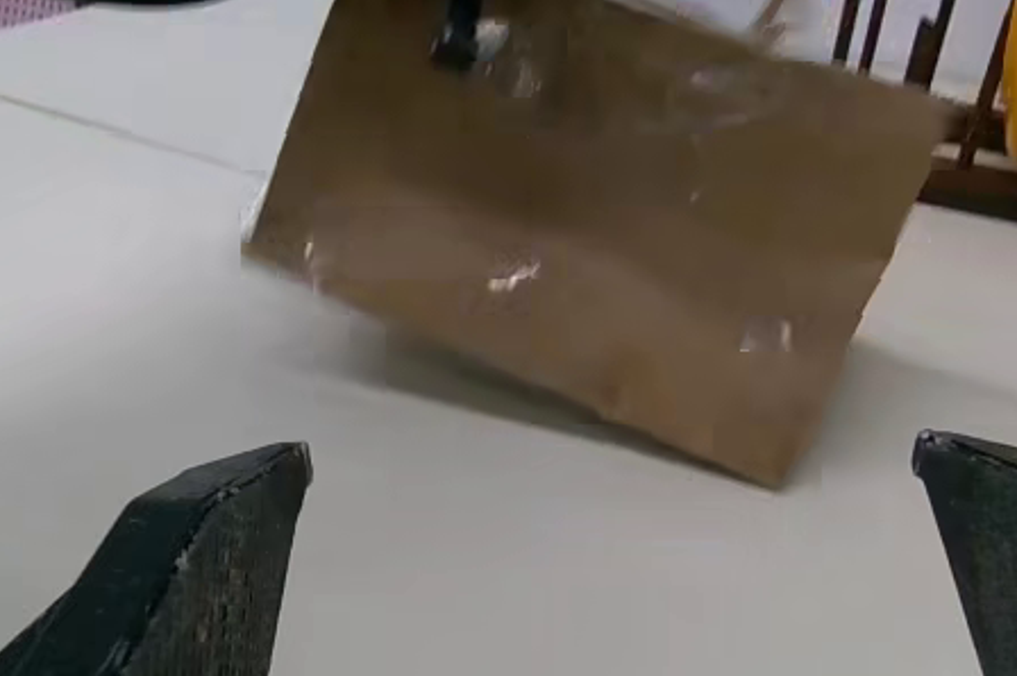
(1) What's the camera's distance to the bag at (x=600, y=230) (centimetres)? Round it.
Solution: 28 cm
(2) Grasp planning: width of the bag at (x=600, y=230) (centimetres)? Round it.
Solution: 12 cm
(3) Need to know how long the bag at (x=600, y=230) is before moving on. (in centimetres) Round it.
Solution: 19 cm
